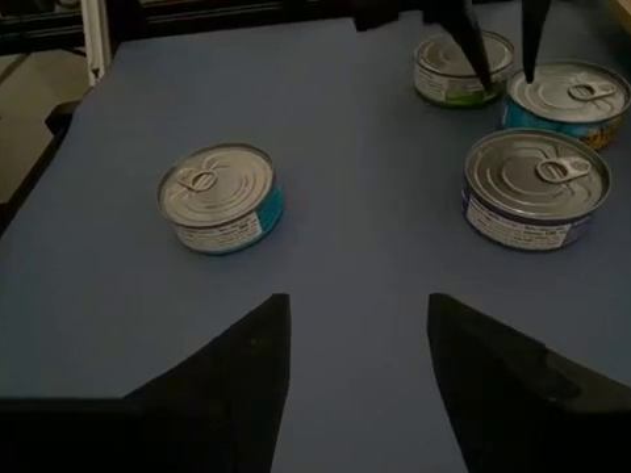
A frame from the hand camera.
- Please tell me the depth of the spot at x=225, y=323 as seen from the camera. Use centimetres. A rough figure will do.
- The camera is 26 cm from the spot at x=225, y=323.
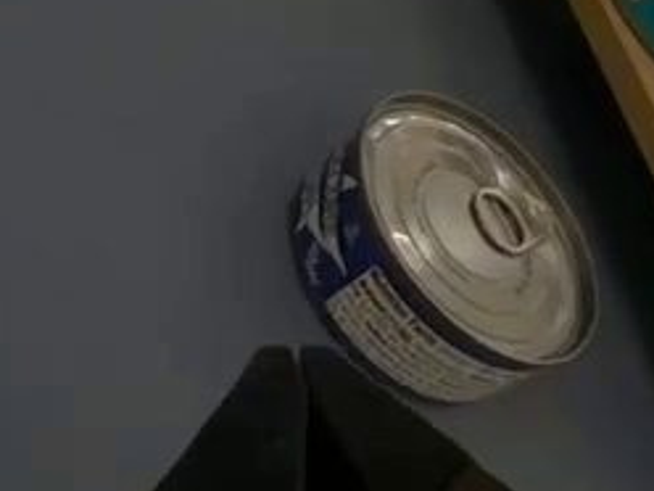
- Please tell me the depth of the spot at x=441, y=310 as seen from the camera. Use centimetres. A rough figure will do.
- The camera is 22 cm from the spot at x=441, y=310.
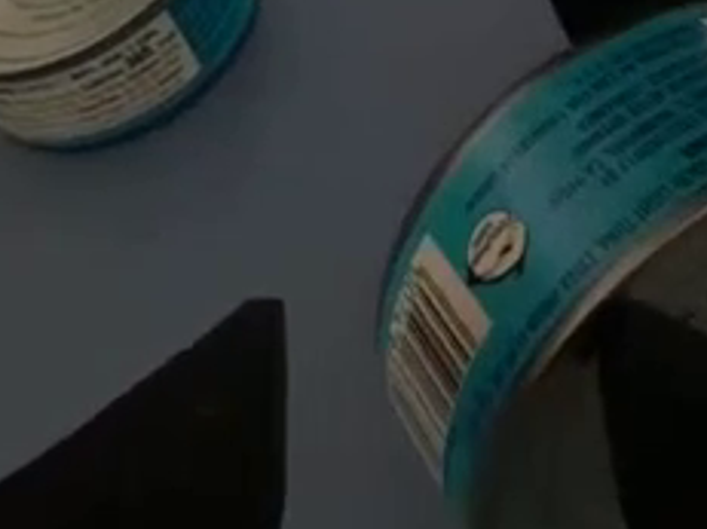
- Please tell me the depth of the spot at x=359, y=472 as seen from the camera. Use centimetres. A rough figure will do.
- The camera is 19 cm from the spot at x=359, y=472.
